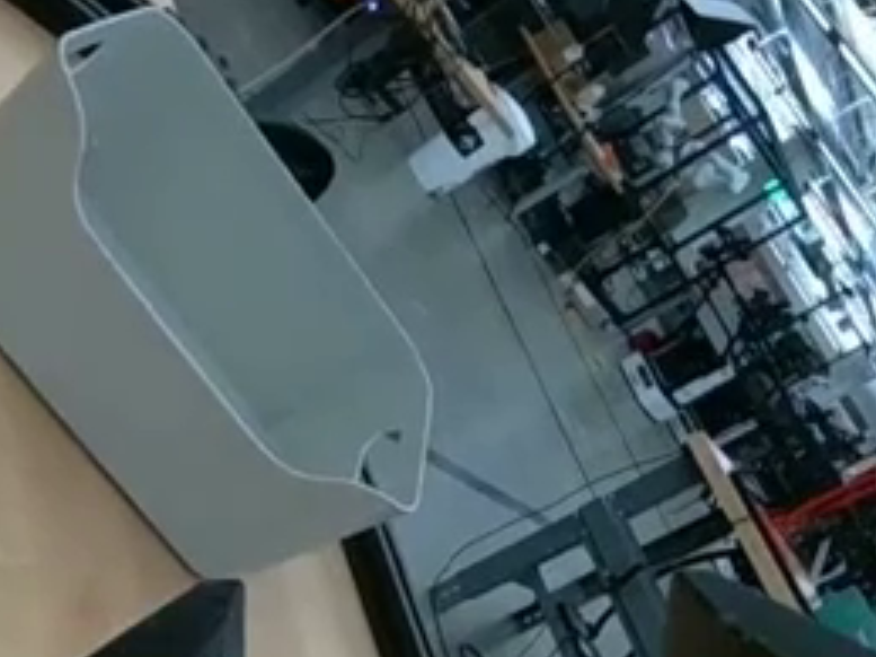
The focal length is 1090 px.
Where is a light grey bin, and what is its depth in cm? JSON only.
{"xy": [309, 384], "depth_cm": 49.9}
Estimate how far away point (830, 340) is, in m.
4.322
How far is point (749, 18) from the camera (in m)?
4.489
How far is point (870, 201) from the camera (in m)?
4.379
